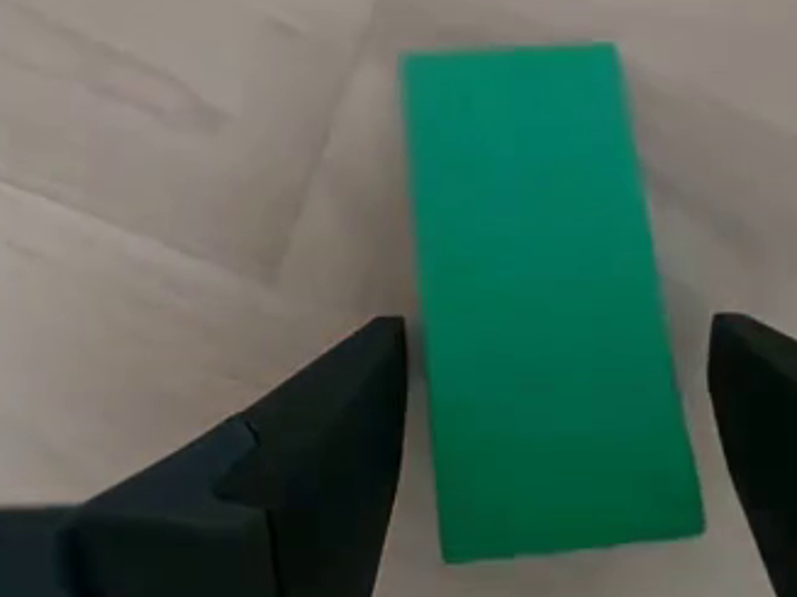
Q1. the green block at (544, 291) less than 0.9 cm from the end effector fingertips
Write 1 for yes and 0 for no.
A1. 0

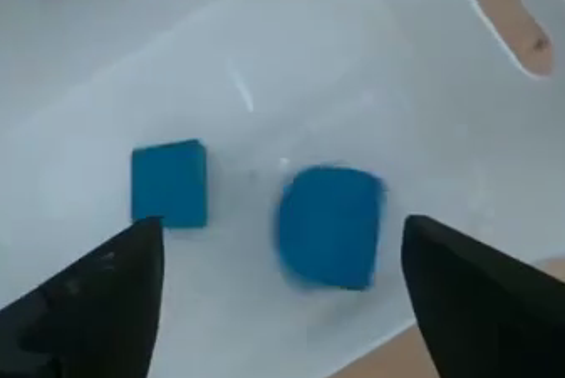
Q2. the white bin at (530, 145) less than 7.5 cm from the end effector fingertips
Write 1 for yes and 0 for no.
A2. 0

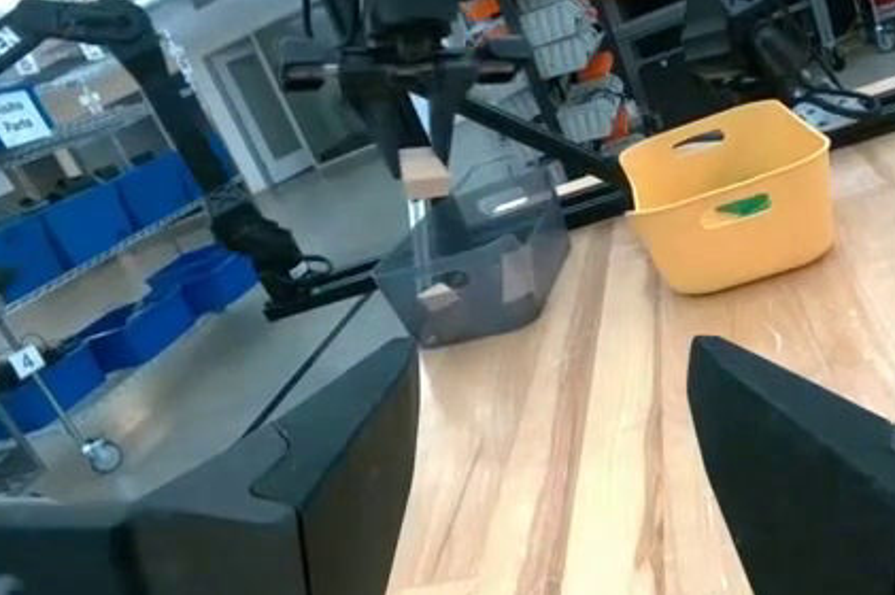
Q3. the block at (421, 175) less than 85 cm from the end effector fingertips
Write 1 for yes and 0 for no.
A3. 1

